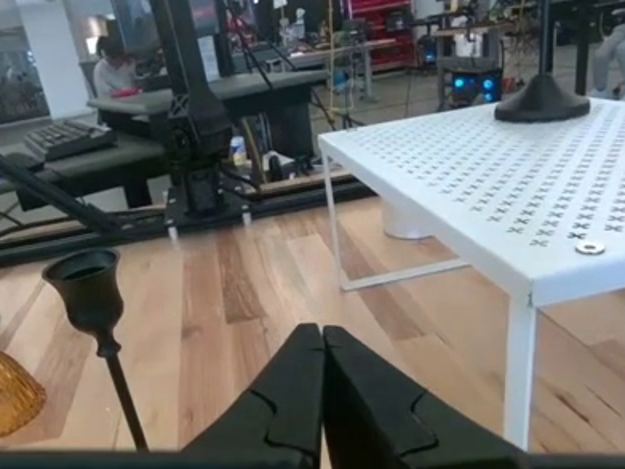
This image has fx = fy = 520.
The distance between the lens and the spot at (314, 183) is 825 millimeters.
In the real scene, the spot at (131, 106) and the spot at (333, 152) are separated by 836 millimeters, point to point.
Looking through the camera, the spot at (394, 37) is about 4349 millimeters away.
